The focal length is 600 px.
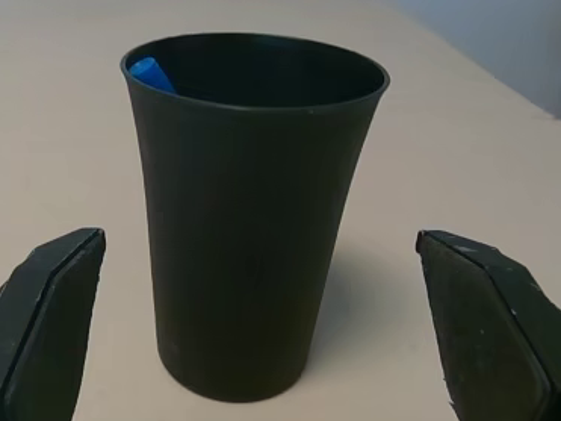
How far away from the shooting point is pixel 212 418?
0.654 ft

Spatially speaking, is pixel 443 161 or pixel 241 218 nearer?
pixel 241 218

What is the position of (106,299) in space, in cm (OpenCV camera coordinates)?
(-7.3, 3.8, 24.7)

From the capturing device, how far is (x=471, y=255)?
111 mm

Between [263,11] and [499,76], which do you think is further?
[499,76]

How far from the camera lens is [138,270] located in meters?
0.27

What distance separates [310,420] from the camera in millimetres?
204

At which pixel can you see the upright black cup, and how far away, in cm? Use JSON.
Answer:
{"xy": [241, 230], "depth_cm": 17.2}

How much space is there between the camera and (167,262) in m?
0.19

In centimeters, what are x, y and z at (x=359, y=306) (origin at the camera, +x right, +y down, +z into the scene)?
(3.4, 4.1, 26.4)

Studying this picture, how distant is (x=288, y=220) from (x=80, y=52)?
48.0cm

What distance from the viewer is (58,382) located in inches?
3.71

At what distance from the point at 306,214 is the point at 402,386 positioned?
83mm

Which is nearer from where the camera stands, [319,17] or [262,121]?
[262,121]

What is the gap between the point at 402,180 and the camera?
381mm

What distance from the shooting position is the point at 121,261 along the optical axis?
0.895 feet

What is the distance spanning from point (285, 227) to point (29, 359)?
105 millimetres

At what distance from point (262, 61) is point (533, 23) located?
1.44 metres

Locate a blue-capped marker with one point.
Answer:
(150, 73)
